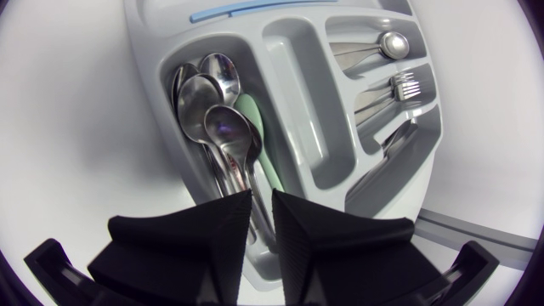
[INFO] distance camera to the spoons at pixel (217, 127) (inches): 4.5
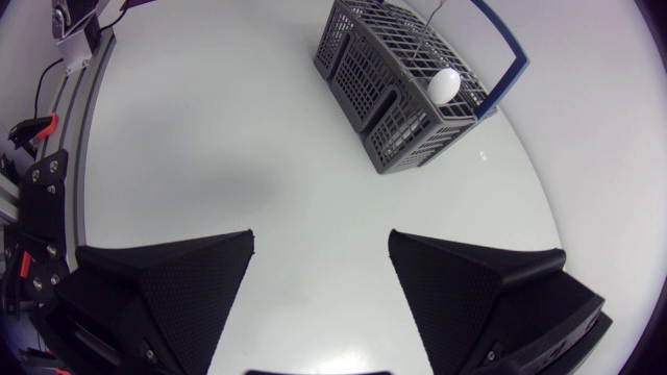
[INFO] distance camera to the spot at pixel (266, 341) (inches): 6.8
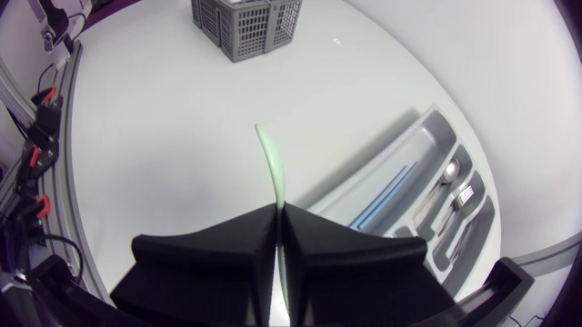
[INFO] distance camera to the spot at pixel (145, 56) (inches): 13.1
